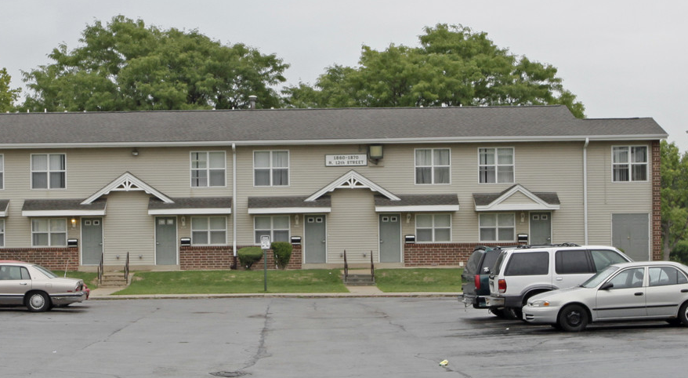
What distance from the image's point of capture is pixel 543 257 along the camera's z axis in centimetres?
2199

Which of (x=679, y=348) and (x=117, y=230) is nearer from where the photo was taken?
(x=679, y=348)

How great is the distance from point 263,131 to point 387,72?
2032 centimetres

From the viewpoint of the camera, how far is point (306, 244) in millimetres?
41454

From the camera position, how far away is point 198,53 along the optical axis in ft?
209

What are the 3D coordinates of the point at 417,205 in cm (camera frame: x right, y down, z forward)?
(321, 74, 4090)

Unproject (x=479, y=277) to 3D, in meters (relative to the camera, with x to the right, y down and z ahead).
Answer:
(3.26, 2.14, 22.61)

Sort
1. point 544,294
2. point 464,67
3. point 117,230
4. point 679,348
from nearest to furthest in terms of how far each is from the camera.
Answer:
point 679,348
point 544,294
point 117,230
point 464,67

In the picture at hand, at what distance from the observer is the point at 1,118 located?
43.9 metres

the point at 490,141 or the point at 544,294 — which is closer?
the point at 544,294

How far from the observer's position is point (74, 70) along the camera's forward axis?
69524 mm

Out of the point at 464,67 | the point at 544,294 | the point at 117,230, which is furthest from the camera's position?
the point at 464,67

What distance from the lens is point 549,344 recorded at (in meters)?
17.9

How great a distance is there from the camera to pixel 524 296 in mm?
21748

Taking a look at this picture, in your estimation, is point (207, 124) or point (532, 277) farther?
point (207, 124)

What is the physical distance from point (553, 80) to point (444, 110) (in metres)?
22.4

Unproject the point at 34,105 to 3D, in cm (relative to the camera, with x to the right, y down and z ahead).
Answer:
(-2246, -609, 6577)

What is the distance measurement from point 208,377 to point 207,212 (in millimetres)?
26352

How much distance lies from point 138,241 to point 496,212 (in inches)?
636

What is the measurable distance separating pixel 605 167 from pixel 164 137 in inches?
785

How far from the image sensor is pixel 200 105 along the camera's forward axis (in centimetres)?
6330

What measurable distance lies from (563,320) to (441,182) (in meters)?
22.8

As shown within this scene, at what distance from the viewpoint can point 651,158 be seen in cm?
4262
